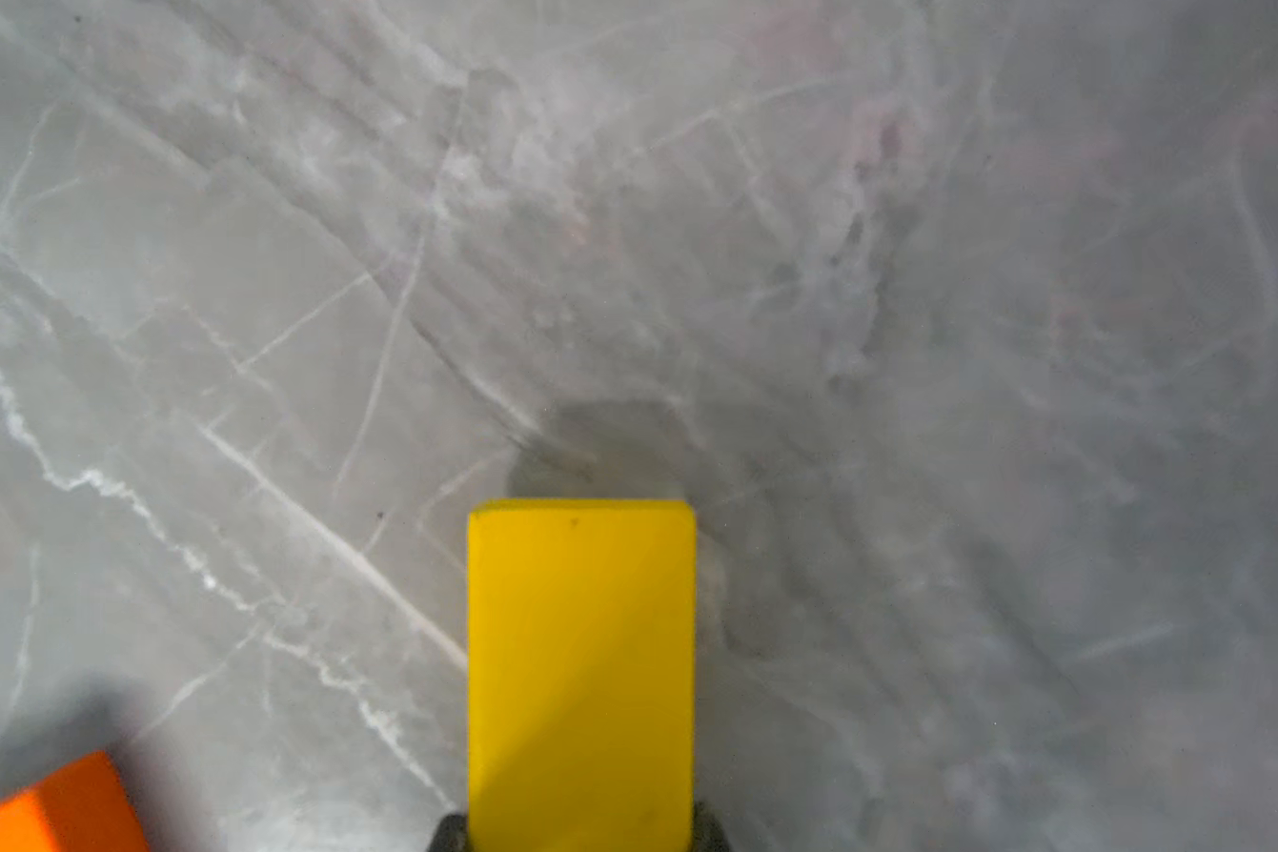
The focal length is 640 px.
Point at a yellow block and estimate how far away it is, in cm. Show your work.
Location: (578, 569)
Endpoints: (470, 788), (691, 788)
Span in pixels = 691 - 470 = 221 px
Actual span ≈ 2.9 cm
Depth = focal length × actual span / span in pixels = 640 × 2.9 / 221 = 8.4 cm
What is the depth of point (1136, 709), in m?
0.10
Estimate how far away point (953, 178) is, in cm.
9.8
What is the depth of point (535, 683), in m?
0.08
